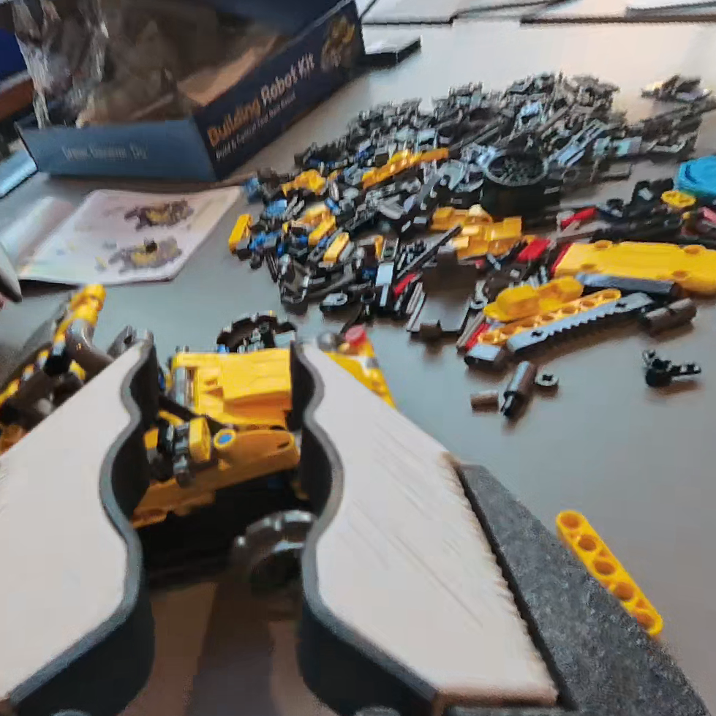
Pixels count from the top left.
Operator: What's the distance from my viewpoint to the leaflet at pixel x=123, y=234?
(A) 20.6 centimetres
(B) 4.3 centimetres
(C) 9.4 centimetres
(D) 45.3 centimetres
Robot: D
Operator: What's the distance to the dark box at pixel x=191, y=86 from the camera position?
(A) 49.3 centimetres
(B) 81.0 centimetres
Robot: A
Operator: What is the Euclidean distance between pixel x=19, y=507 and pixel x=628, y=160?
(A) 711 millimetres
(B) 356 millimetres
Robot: B
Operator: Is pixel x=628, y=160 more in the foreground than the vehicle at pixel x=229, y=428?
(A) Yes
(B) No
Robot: B
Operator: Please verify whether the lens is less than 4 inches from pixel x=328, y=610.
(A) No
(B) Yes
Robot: B
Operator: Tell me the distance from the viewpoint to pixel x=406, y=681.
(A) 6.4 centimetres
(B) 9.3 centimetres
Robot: A
